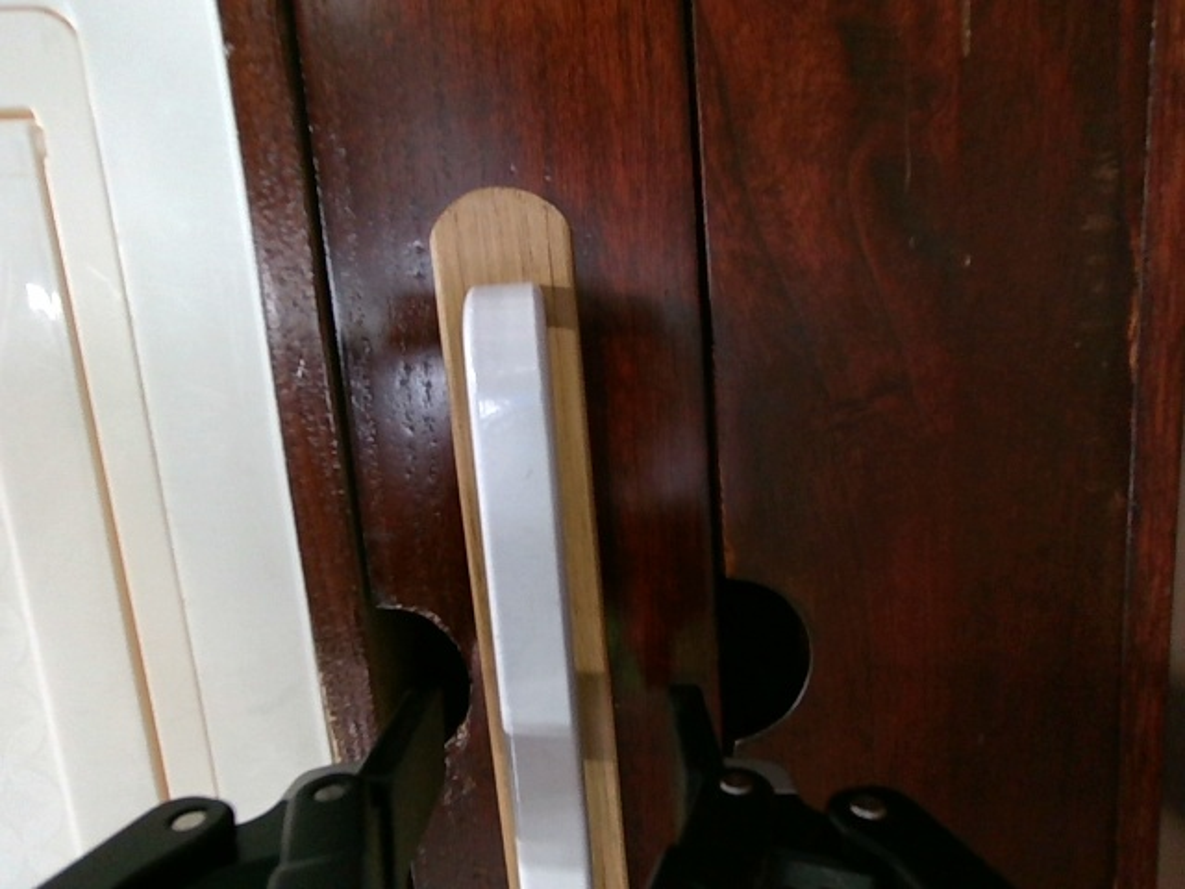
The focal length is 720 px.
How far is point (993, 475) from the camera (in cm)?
16.4
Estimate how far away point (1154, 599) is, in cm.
17.1
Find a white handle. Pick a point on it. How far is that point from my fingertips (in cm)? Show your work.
Where the fingertips would meet: pixel (544, 684), depth ≈ 16.3 cm
White handle: pixel (504, 323), depth ≈ 12.3 cm
Forward = object depth - fingertip depth = 12.3 - 16.3 = -4.0 cm
Right of the fingertips ≈ -0.4 cm
Down from the fingertips ≈ -7.5 cm
Distance = √(forward² + right² + down²) = √((-4.0)² + (-0.4)² + (-7.5)²) = 8.5 cm
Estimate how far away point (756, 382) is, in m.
0.158
